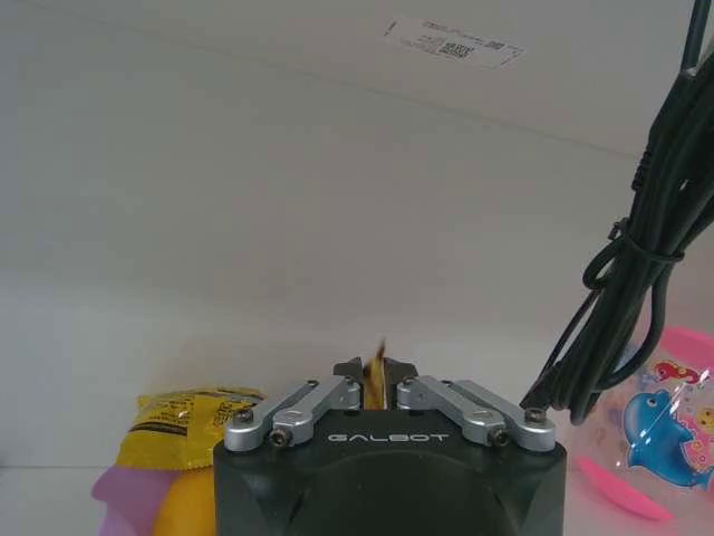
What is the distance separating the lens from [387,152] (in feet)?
1.255

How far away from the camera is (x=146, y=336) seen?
36.5 cm

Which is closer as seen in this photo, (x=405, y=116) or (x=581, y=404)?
(x=581, y=404)

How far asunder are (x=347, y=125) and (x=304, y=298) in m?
0.155

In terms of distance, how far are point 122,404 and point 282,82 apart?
301 mm

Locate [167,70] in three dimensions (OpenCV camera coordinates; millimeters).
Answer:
(-141, -153, 330)

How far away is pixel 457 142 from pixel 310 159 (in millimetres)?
136

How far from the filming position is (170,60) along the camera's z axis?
1.078 ft

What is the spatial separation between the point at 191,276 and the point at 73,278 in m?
0.089

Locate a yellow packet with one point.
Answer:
[191,410]

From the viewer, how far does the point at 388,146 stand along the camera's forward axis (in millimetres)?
382

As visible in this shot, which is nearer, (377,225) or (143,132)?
(143,132)

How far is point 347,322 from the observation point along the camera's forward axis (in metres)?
0.404

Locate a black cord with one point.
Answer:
(642, 235)

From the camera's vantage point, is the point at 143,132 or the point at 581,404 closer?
the point at 581,404

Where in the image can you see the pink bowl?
[117,508]

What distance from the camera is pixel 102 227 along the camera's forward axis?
0.341 m

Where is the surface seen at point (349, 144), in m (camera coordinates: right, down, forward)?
(-0.003, -0.109, 0.374)

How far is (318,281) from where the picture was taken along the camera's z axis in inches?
15.44

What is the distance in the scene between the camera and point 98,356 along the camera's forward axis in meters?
0.358
